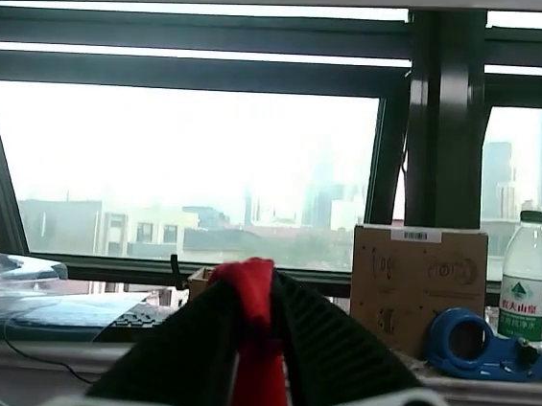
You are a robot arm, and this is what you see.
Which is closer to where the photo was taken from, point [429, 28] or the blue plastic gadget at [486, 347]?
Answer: Between point [429, 28] and the blue plastic gadget at [486, 347], the one closer to the camera is the blue plastic gadget at [486, 347].
